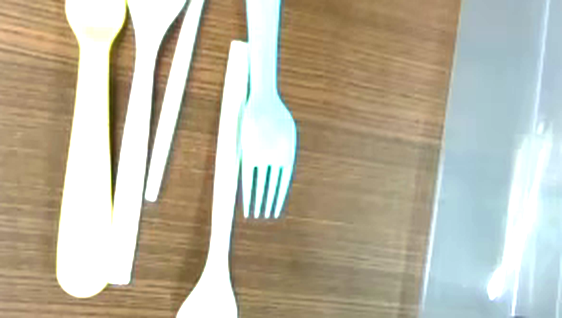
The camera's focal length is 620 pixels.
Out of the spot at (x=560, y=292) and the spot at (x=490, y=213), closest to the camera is the spot at (x=560, y=292).
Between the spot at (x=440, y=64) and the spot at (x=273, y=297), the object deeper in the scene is the spot at (x=440, y=64).
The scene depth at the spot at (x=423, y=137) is 12.5 inches.
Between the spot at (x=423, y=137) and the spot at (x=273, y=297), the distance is 4.3 inches.
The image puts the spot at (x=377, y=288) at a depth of 11.9 inches.
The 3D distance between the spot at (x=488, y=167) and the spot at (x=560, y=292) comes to 3.6 inches.
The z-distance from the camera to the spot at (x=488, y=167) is 12.3 inches.
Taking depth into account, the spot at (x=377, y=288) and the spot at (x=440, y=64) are 4.6 inches apart.
